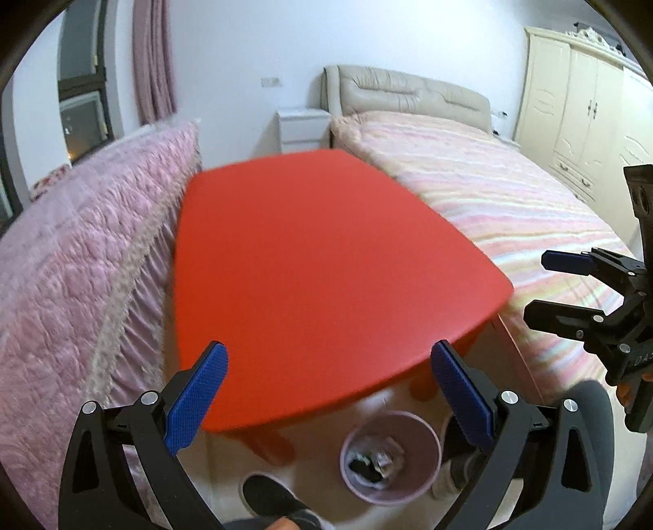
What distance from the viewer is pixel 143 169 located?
13.48 inches

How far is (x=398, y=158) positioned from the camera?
0.949 metres

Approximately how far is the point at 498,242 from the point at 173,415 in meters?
0.702

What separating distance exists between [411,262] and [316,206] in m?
0.231

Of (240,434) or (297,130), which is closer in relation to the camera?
(240,434)

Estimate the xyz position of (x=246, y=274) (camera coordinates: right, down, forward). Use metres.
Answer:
(-0.124, -0.003, 0.361)

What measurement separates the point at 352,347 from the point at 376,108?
1.864 m

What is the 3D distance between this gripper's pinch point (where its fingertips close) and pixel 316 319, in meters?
0.180

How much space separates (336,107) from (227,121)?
2.883ft

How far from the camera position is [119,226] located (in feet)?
0.910

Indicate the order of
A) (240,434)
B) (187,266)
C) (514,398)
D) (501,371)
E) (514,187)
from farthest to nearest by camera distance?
(514,187)
(501,371)
(187,266)
(240,434)
(514,398)

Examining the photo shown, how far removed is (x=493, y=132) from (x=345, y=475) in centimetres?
295.5

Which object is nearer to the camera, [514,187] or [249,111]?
[514,187]

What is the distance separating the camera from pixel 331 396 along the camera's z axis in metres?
0.240

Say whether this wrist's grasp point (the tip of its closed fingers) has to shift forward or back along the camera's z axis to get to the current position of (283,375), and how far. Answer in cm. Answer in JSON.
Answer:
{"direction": "forward", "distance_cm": 12.4}

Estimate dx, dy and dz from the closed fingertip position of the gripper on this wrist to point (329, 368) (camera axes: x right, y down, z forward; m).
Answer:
(0.000, 0.066, 0.132)

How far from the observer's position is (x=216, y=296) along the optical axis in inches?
12.97

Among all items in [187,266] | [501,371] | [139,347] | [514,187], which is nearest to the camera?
[139,347]

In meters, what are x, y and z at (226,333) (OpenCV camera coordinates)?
(-0.128, 0.071, 0.288)

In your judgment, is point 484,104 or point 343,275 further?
point 484,104

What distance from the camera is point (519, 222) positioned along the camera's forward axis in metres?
0.642

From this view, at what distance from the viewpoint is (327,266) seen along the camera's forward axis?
37.7 centimetres

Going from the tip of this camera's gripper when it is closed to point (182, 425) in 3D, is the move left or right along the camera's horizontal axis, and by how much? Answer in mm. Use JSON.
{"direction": "left", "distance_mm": 50}

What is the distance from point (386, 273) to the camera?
1.218 feet

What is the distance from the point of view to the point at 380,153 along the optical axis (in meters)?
0.993

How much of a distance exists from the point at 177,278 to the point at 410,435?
595 millimetres

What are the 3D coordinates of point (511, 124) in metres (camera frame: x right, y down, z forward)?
(2.201, -1.835, 2.005)
